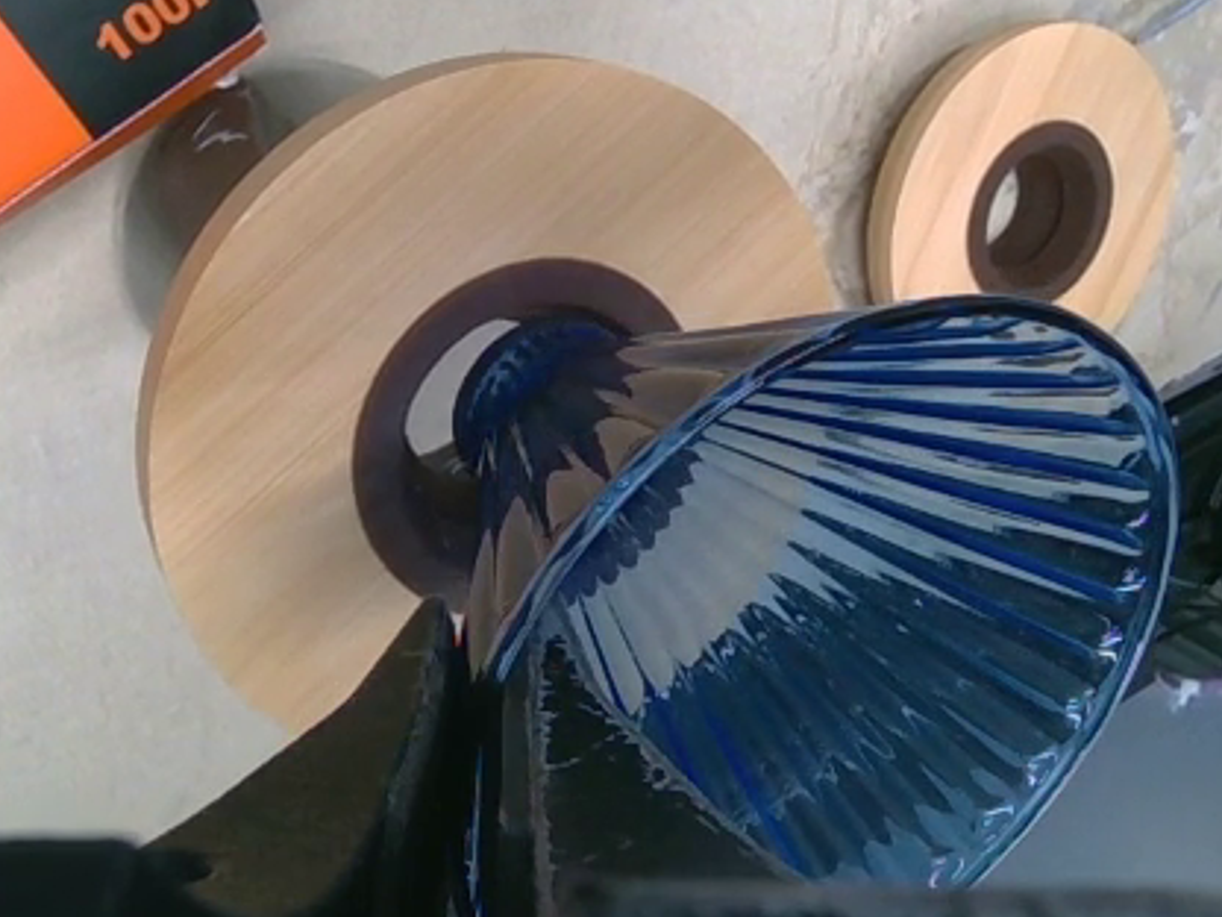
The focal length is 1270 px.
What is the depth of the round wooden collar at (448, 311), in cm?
18.9
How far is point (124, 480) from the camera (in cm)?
32.0
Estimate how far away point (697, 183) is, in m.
0.199
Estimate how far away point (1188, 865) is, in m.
0.615
